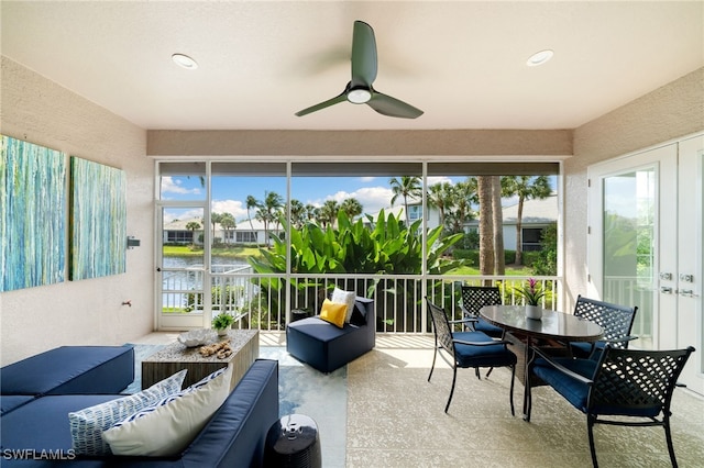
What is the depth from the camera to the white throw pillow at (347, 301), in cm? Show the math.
Edge pixels: (353, 291), (345, 322)
Actual size parallel to the image plane ~ 36.5 cm
Size in pixels = sqrt((353 - 345)**2 + (322 - 291)**2) = 32 px
Focal length ~ 280 px
Distance = focal length * actual size / size in pixels = 280 * 36.5 / 32 = 319.4 cm
